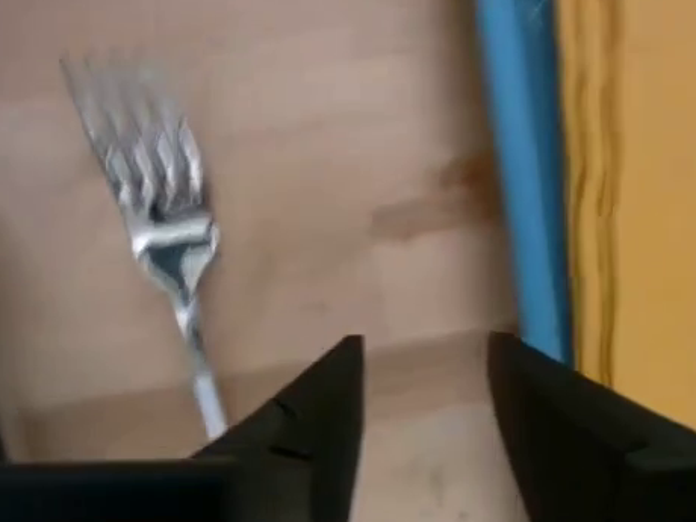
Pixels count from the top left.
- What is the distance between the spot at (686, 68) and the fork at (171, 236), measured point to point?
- 16.1 centimeters
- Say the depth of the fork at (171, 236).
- 14.7 centimeters
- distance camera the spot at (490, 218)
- 15.5 centimeters
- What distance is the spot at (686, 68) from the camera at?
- 14.0 centimeters
